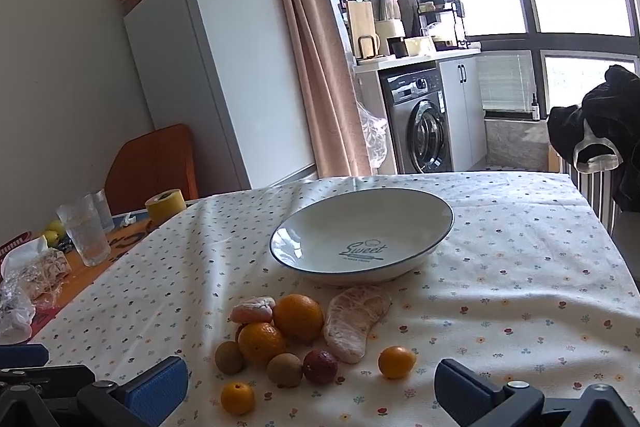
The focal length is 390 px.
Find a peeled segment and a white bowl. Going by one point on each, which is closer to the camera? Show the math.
Peeled segment: at (354, 310), depth ~ 32.3 cm
White bowl: at (356, 237), depth ~ 45.8 cm
Comparison: 32.3 < 45.8
Answer: peeled segment
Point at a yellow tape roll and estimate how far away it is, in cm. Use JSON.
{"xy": [164, 205], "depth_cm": 70.9}
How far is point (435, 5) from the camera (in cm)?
220.9
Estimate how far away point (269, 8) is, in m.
1.118
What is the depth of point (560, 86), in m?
2.050
